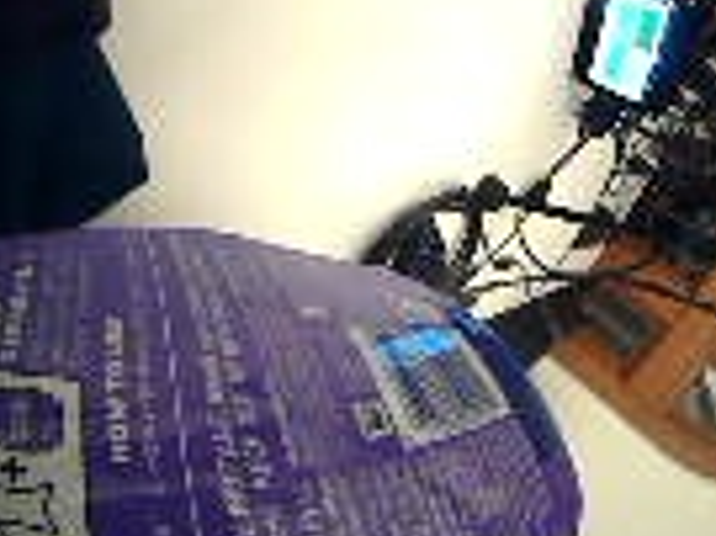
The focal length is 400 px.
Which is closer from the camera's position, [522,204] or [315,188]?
[315,188]

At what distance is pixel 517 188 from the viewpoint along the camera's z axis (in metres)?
0.43

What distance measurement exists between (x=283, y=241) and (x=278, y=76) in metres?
0.10

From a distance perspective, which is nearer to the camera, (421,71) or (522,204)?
(421,71)

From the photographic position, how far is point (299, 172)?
0.719 ft

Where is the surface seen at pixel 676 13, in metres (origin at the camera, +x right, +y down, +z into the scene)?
(0.262, -0.200, 0.222)

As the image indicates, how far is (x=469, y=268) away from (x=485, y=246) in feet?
0.24

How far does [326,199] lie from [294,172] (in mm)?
35

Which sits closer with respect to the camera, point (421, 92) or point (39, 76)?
point (39, 76)

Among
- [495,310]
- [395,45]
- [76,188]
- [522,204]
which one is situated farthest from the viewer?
[495,310]

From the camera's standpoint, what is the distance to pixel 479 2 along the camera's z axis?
0.702ft

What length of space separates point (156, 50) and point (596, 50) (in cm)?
37.7

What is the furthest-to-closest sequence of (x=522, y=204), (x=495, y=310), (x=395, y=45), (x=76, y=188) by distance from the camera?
(x=495, y=310) > (x=522, y=204) > (x=395, y=45) > (x=76, y=188)

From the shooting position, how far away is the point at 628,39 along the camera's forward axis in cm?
27.3

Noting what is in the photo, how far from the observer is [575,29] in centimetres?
30.2

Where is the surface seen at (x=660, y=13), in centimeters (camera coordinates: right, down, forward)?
(25.4, -20.5, 23.4)

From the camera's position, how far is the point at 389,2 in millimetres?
178

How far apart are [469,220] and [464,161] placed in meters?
0.08

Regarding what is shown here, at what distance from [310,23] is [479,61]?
0.480 ft

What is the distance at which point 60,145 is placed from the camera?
0.11 m

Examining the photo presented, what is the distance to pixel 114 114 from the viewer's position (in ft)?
0.40

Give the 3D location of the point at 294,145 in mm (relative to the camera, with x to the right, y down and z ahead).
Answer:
(-35, -64, 205)

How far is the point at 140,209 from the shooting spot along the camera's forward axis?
0.17 metres
